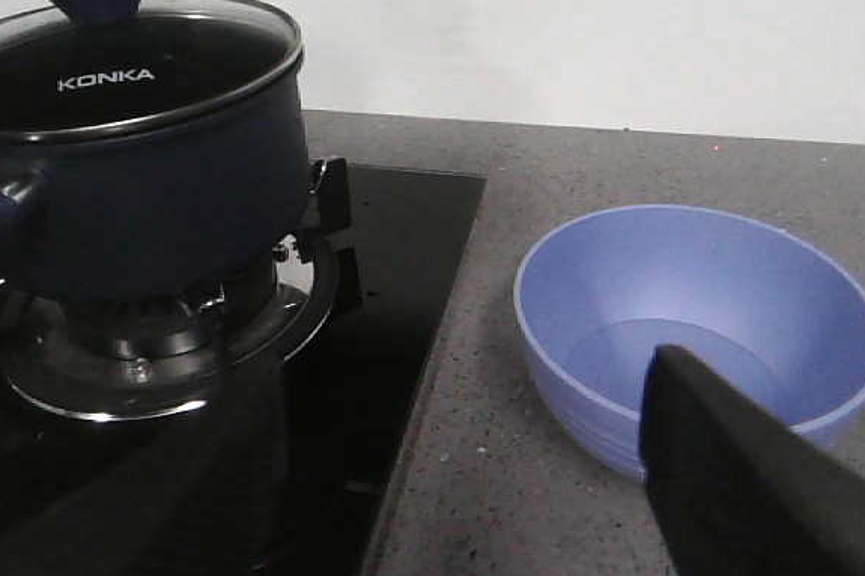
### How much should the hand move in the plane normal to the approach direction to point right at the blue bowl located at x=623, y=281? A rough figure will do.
The gripper should go 8 cm to the right and 10 cm down.

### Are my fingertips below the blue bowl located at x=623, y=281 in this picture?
Yes.

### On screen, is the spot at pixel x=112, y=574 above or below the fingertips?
In the 2D image, the spot at pixel x=112, y=574 is below the fingertips.

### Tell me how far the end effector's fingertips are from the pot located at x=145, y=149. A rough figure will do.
Around 22 cm, I'd say.

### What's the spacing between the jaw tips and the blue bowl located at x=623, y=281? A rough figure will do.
approx 28 cm

